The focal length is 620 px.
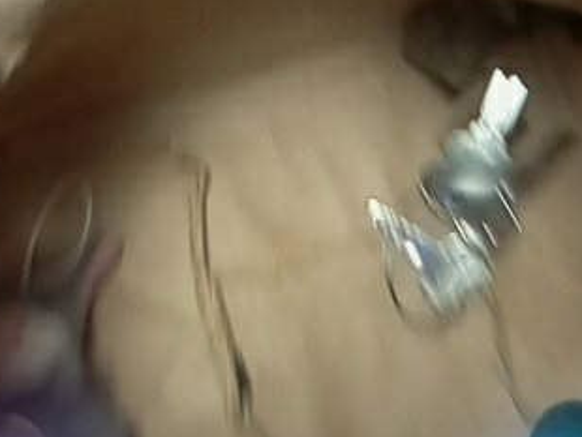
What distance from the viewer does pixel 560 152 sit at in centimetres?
24.6

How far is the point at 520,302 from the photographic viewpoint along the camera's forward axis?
236mm

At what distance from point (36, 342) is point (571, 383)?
0.625ft

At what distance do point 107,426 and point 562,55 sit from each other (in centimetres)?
22.2

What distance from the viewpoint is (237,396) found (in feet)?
0.73

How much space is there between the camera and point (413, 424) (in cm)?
22.5

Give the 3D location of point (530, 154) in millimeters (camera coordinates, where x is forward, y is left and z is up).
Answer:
(245, -94, 25)

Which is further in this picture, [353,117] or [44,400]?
[353,117]

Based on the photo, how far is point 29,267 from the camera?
22.6 centimetres

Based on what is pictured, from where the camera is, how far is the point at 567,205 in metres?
0.24

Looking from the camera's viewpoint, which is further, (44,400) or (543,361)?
(543,361)

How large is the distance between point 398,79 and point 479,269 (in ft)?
0.27

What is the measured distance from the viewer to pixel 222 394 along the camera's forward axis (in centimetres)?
22.2

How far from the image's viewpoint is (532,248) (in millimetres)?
240

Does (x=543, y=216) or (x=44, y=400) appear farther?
(x=543, y=216)

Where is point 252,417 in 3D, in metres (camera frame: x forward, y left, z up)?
(0.222, 0.014, -0.072)

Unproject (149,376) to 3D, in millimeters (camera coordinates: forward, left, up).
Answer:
(222, 52, -57)

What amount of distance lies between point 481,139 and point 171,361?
145 mm

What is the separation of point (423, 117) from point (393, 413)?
11.5 centimetres

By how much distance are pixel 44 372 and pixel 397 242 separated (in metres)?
0.13

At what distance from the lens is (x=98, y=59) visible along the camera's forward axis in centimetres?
22.2
